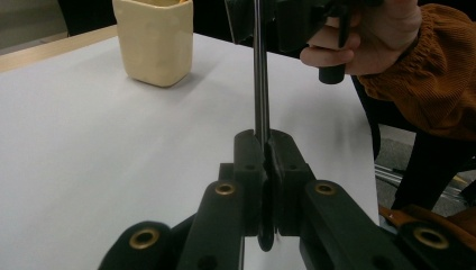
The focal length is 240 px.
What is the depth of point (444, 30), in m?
0.254
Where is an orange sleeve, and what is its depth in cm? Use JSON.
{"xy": [427, 83], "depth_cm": 26.8}
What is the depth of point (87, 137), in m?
0.258
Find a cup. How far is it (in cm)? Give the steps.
Pixel: (154, 20)
Edge pixels: (119, 43), (192, 43)
Size in the image = 192 − 119 = 73 px
Actual size ≈ 9.8 cm
Depth = focal length × actual size ÷ size in the image = 240 × 9.8 ÷ 73 = 32.2 cm
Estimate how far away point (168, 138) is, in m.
0.274
